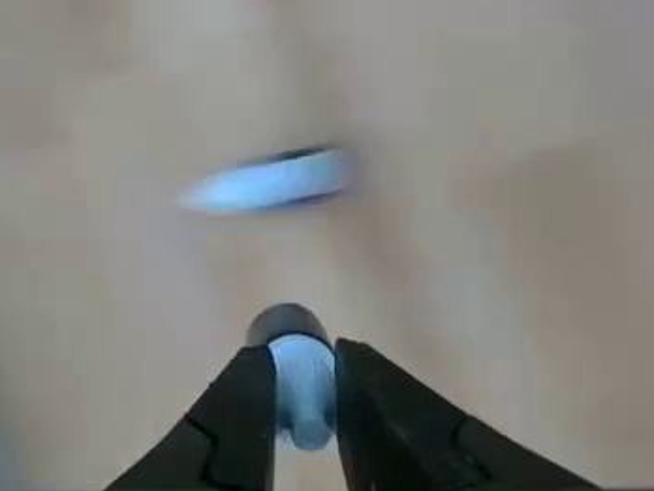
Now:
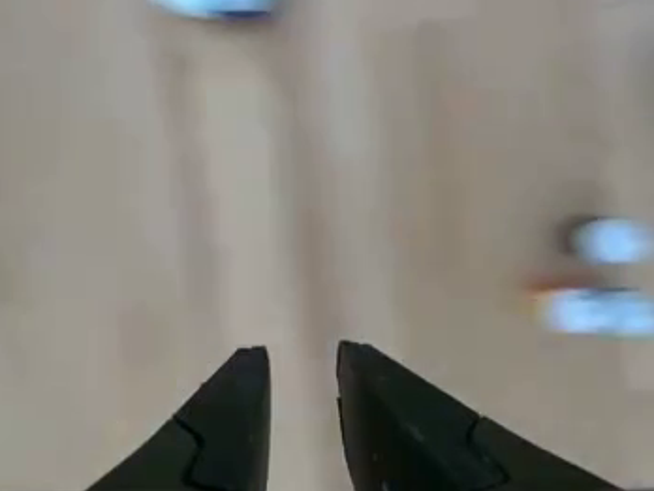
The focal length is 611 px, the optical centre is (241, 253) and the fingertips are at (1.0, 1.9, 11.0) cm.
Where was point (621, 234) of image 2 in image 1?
out of view
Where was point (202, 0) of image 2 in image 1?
[250, 192]
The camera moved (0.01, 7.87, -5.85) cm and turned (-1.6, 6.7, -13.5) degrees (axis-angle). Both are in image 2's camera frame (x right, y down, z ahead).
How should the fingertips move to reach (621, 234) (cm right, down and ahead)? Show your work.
Match in image 1: out of view, so can't triangulate
Depth by eye ≈ 24.2 cm
Right of the camera ≈ 15.2 cm
Down from the camera ≈ -0.8 cm
From the fingertips = (right, down, depth) − fingertips = (15.2, -0.8, 24.2) − (1.0, 1.9, 11.0) = (14.2, -2.7, 13.2) cm
Between the fingers? no
